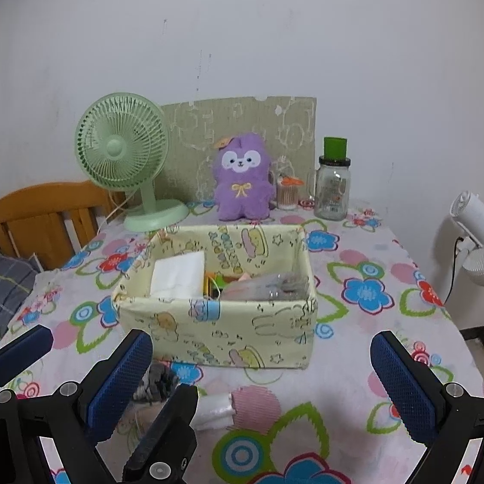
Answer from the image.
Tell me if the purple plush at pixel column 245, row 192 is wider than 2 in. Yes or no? yes
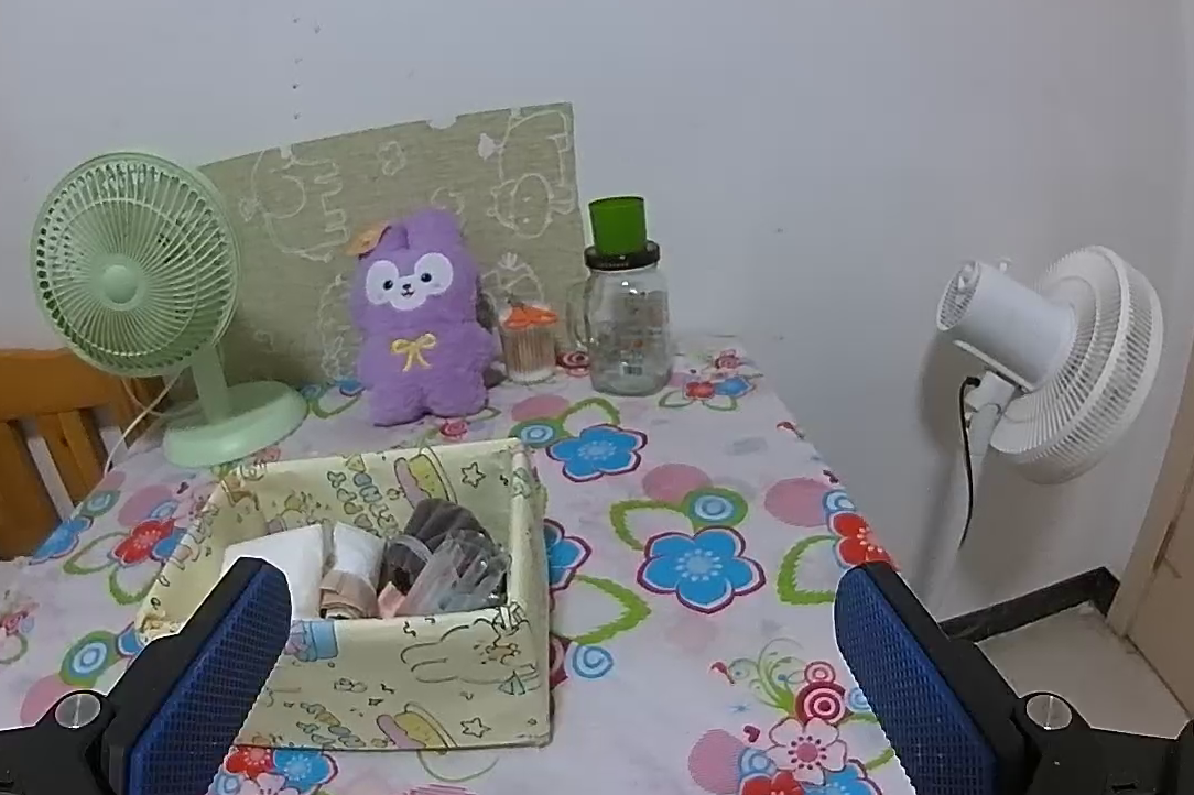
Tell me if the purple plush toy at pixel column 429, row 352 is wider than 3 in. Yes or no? yes
